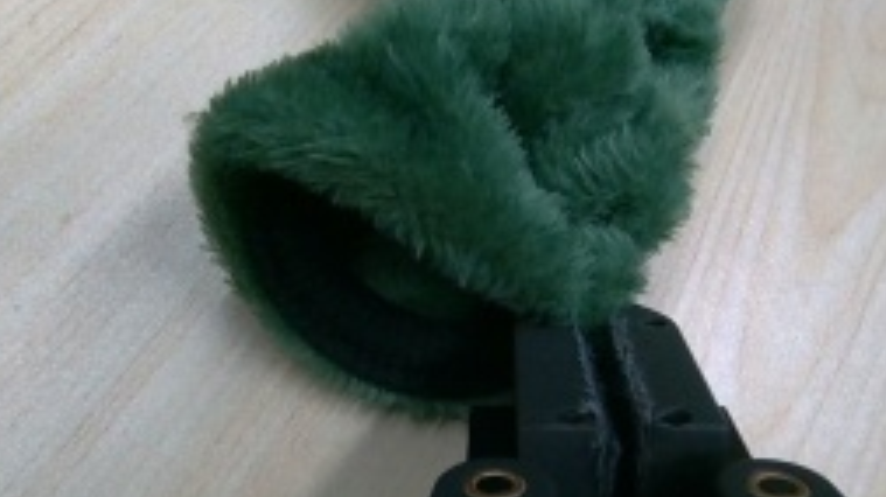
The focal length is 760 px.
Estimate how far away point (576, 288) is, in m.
0.089
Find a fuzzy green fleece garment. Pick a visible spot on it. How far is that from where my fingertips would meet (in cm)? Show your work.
Where the fingertips would meet: at (586, 369), depth: about 11.4 cm
Fuzzy green fleece garment: at (443, 169), depth: about 8.2 cm
Forward = object depth - fingertip depth = 8.2 - 11.4 = -3.2 cm
Right of the fingertips: about -1.8 cm
Down from the fingertips: about -2.4 cm
Straight-line distance = sqrt(forward^2 + right^2 + down^2) = sqrt((-3.2)^2 + (-1.8)^2 + (-2.4)^2) = 4.4 cm
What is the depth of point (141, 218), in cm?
10.6
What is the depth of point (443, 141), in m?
0.082
